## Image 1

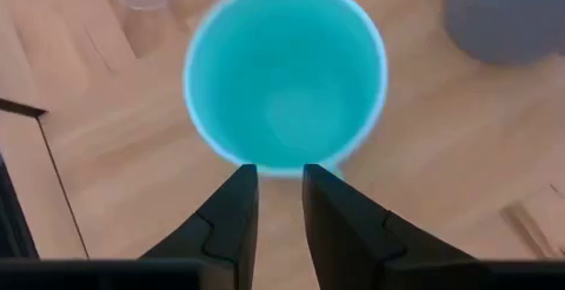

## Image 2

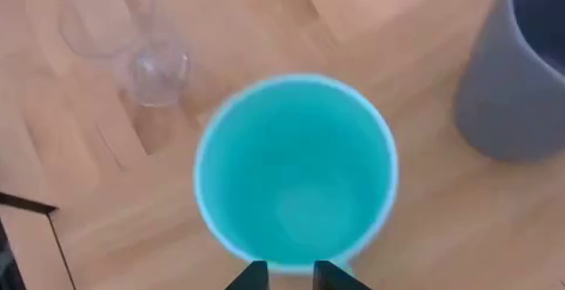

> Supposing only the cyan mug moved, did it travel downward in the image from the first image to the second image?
Yes
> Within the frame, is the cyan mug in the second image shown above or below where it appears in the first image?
Below
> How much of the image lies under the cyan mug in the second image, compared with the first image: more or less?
Less
